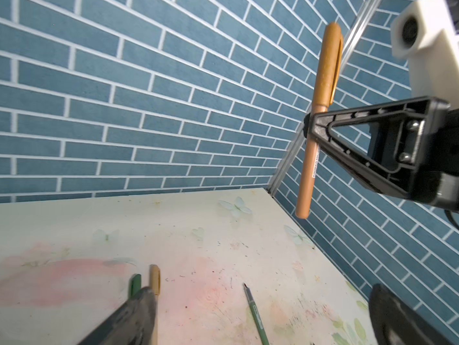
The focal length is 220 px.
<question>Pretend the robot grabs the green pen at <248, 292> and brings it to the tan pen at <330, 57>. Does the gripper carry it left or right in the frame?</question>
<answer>right</answer>
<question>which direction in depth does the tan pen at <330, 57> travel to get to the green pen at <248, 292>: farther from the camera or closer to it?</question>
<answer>farther</answer>
